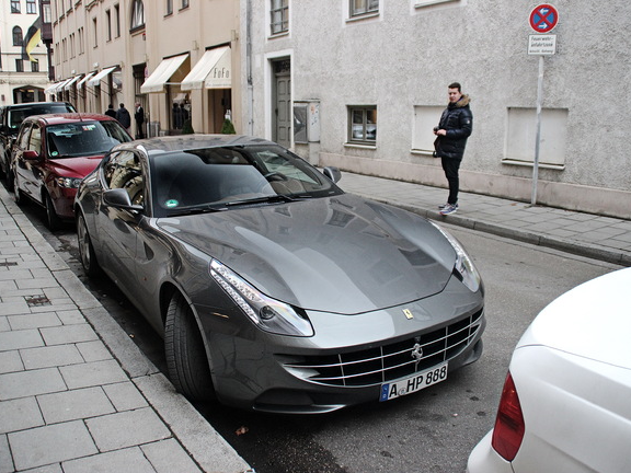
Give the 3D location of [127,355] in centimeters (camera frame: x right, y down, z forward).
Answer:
(-127, 80, 426)

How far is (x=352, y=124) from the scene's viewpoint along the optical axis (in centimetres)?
1564

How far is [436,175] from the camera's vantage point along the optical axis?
41.7 feet

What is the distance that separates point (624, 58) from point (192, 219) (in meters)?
7.59

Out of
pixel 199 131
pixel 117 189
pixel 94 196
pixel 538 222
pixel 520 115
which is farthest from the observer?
pixel 199 131

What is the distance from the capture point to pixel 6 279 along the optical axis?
612 centimetres

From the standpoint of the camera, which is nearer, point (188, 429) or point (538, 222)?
point (188, 429)

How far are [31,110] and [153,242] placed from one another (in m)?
13.0

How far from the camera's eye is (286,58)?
18335 millimetres

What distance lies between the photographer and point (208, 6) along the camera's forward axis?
73.6 ft

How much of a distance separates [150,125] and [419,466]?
28.5m

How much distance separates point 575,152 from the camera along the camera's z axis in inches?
394

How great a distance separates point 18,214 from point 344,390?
28.1 ft

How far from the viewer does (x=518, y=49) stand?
35.0 feet

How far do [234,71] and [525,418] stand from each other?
20.2 metres

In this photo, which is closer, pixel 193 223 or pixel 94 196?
pixel 193 223

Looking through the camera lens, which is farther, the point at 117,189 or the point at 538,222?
the point at 538,222

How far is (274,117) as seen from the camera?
19.5m

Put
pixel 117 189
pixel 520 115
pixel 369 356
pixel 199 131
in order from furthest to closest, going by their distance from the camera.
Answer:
pixel 199 131 > pixel 520 115 > pixel 117 189 > pixel 369 356

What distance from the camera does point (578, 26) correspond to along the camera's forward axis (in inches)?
382

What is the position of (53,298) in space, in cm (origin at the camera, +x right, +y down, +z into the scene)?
(-230, 54, 553)

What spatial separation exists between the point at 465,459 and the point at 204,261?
1754 mm

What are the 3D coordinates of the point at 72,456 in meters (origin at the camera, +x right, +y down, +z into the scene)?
(-1.15, 1.04, 2.99)
